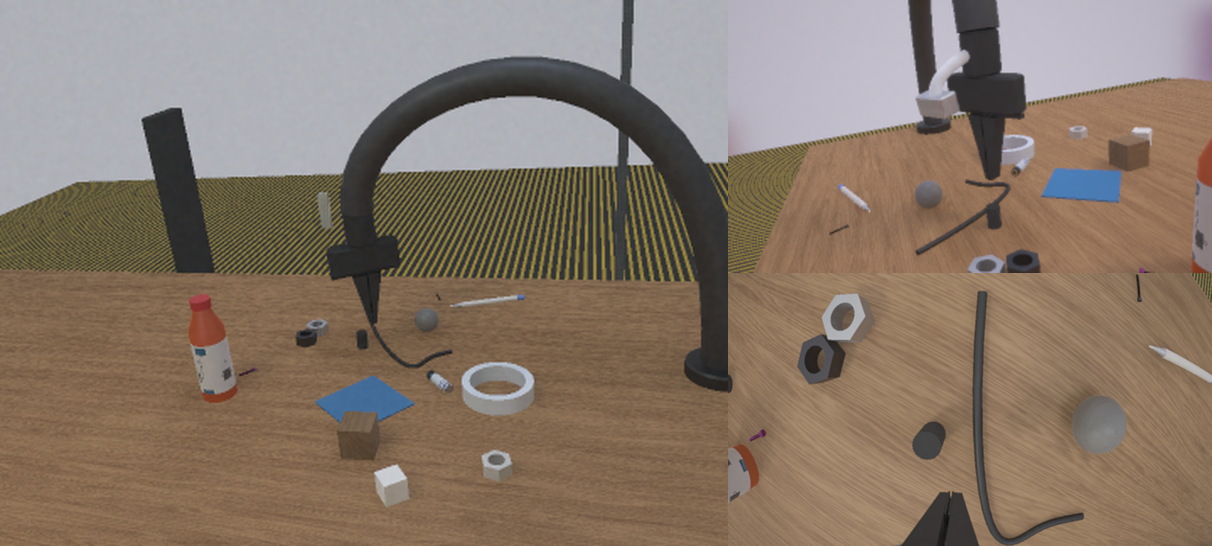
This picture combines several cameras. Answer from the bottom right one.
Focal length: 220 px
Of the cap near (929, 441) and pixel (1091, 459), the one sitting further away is pixel (1091, 459).
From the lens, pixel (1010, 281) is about 13.9 cm away.
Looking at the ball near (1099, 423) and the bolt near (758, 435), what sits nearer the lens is the ball.
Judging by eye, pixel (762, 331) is 14.0 cm from the camera.
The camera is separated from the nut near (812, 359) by 13.9 cm.
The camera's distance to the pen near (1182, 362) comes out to 13.9 cm.
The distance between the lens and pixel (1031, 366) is 14.9 cm.
